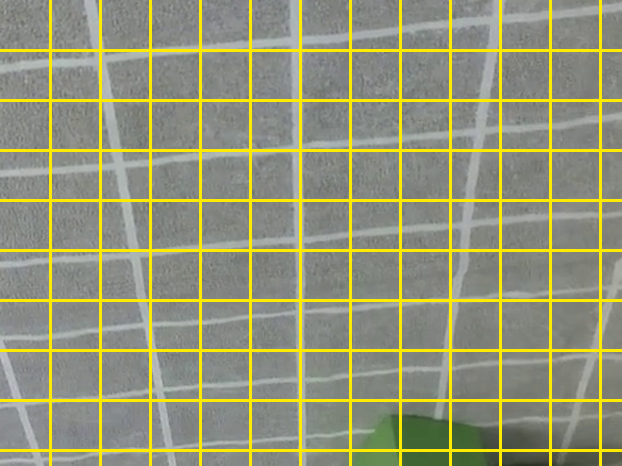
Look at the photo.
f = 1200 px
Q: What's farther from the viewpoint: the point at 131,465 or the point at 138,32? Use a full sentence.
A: Depth comparison of the point at 131,465 and the point at 138,32: the farther is the point at 131,465.
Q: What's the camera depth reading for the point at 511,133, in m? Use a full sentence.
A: From the viewpoint of this photo, the point at 511,133 is 0.330 m away.
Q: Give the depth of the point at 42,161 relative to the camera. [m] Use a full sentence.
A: The camera depth at the point at 42,161 is 0.317 m.
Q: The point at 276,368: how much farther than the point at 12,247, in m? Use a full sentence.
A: How much farther the point at 276,368 is than the point at 12,247 from the camera: 0.066 m.
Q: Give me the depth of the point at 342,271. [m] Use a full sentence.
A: The estimated depth of the point at 342,271 from the camera is 0.372 m.
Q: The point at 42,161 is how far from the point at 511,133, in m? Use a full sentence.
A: Taking depth into account, the point at 511,133 and the point at 42,161 are 0.127 m apart.
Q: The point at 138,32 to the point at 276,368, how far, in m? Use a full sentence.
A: distance from the point at 138,32 to the point at 276,368 is roughly 0.159 m
